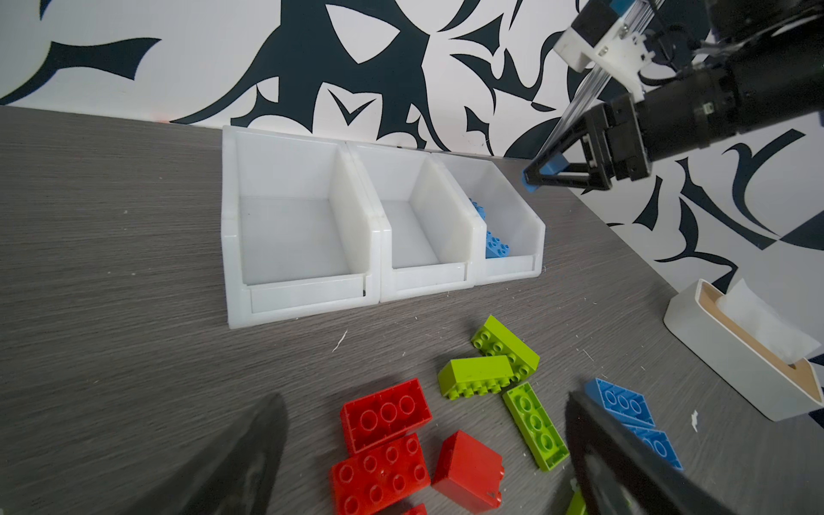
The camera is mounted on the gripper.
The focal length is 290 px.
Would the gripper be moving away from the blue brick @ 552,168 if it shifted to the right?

no

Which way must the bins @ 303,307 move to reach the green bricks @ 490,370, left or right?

right

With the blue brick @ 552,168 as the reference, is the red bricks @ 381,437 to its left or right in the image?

left

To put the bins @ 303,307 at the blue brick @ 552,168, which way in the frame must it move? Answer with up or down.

up

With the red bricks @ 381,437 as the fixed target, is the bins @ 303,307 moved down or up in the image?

down

